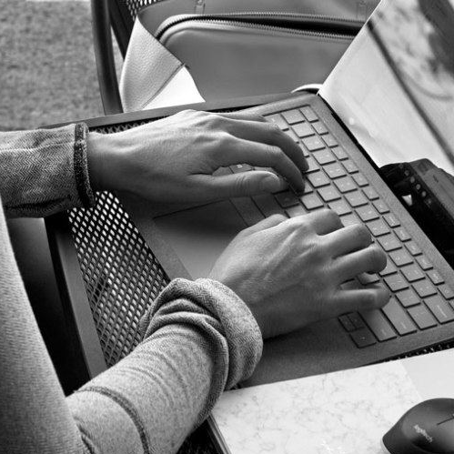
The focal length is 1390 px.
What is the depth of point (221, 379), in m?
1.077
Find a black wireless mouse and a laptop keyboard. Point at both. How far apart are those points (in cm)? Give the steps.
Black wireless mouse: pixel (441, 438), depth ≈ 103.0 cm
Laptop keyboard: pixel (375, 215), depth ≈ 128.8 cm
Difference in the image plane ≈ 18.6 cm
Depth difference = 128.8 − 103.0 = 25.8 cm
Total distance = √(difference in the image plane² + depth difference²) = √(18.6² + 25.8²) = 31.8 cm
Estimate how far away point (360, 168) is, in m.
1.332
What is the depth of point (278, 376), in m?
1.125
